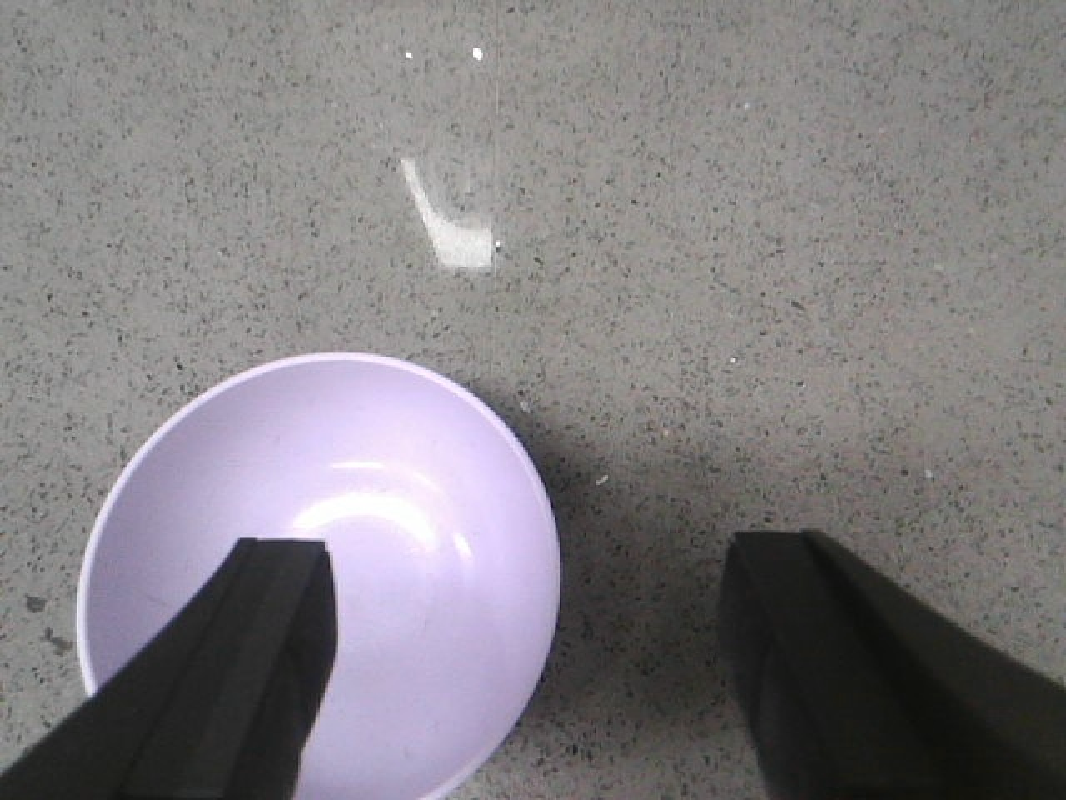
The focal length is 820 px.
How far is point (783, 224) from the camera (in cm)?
35.2
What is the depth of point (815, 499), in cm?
31.0
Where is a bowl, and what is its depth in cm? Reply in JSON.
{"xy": [357, 450], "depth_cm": 27.9}
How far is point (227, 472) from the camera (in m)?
0.27
